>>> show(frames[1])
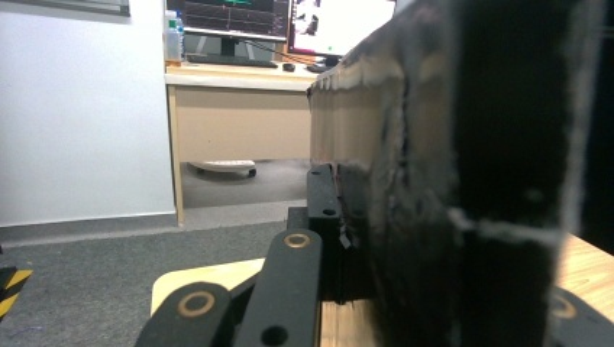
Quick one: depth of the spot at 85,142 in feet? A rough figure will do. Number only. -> 4
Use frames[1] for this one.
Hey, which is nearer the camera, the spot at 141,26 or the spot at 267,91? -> spot at 141,26
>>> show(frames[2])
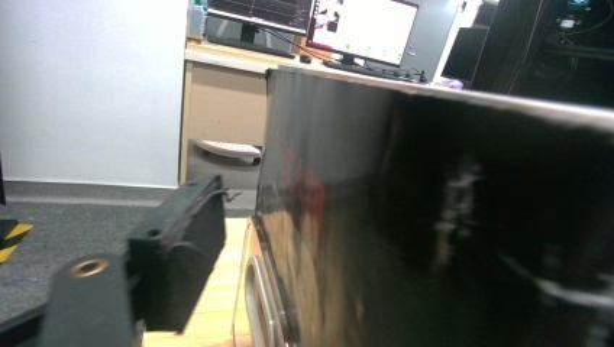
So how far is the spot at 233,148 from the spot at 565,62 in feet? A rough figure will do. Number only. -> 6
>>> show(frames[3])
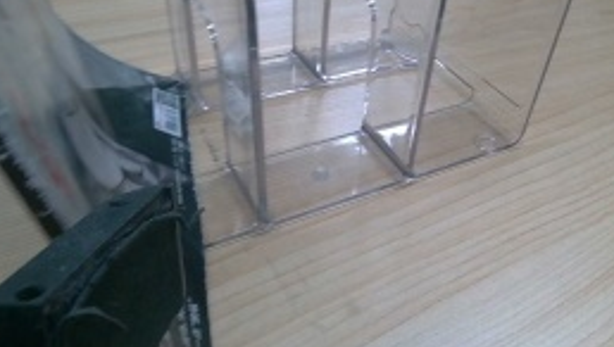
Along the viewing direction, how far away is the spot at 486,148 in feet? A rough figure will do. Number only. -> 1
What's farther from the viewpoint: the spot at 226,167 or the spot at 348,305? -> spot at 226,167
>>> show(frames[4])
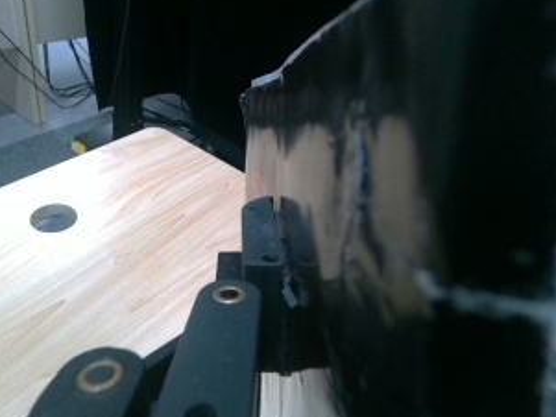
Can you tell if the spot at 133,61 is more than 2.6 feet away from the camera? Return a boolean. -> true
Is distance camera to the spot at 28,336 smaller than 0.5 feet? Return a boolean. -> false
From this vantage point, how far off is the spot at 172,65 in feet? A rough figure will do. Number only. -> 5
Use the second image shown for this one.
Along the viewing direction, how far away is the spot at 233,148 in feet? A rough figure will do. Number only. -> 7
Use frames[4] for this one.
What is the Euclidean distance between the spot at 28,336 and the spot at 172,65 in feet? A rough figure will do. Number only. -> 5
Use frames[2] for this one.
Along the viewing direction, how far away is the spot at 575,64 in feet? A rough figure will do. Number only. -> 4
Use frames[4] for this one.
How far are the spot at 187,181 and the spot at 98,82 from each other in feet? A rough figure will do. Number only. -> 4
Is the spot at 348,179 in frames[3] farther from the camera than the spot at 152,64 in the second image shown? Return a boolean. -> false
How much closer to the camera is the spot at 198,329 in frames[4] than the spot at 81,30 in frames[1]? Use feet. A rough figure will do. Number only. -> 3
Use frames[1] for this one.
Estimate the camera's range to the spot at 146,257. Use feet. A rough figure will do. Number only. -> 4
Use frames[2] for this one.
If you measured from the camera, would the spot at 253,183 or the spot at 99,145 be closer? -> spot at 99,145
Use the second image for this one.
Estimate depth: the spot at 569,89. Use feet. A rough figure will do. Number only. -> 4
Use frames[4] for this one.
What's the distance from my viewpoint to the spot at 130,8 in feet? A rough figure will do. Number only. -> 4
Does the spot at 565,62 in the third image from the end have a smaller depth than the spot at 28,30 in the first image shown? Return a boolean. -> false
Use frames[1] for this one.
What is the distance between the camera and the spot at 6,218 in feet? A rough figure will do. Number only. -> 4
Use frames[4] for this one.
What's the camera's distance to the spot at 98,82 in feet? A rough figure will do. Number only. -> 5
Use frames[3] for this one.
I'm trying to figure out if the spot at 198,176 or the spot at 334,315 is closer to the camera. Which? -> spot at 334,315
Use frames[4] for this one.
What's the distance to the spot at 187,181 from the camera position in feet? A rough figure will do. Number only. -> 2
